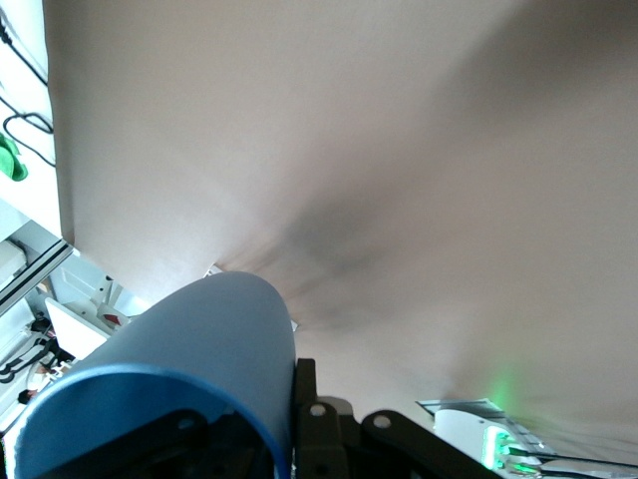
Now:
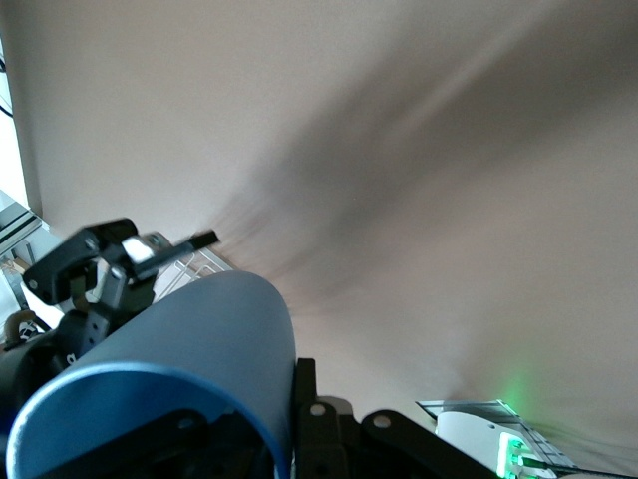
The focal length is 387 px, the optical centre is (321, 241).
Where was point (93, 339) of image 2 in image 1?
hidden
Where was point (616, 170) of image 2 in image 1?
[550, 225]
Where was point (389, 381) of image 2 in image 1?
[392, 384]
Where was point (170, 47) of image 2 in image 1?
[198, 124]
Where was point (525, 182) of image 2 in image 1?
[486, 231]
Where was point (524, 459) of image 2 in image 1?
[510, 449]
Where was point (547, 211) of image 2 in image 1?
[505, 252]
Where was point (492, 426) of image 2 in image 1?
[482, 421]
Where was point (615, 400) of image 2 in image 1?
[578, 396]
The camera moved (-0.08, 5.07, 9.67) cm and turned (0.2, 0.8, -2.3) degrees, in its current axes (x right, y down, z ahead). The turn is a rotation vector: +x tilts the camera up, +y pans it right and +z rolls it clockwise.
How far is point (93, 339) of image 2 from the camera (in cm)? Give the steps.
Match in image 1: hidden, so can't triangulate
Depth by eye ≈ 30.2 cm
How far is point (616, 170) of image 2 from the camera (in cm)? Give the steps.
Match in image 1: (550, 225)
Lens distortion: small
Without the rotation = (550, 225) rotated by (-0.2, -0.8, 2.3) degrees = (543, 235)
Disparity in x = 543 − 616 = -73 px
Pixels from centre = 543 − 321 = 222 px
Depth = (focal length × move right − pixels from centre × move ahead) ÷ disparity = (387 × (-0.08) − 222 × 9.67) ÷ (-73) = (-30.96 − 2146.74) ÷ (-73) = -2177.7 ÷ (-73) = 29.8 cm
